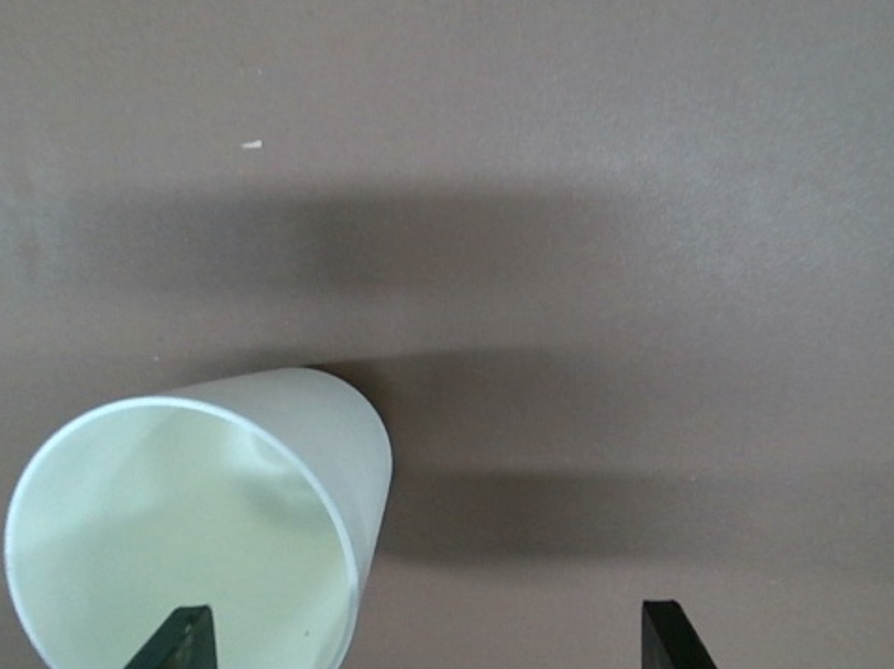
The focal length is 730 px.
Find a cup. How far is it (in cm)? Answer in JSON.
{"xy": [232, 494], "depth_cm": 22.1}
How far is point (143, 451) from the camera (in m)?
0.19
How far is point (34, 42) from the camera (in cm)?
21.1
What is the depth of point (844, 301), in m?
0.20
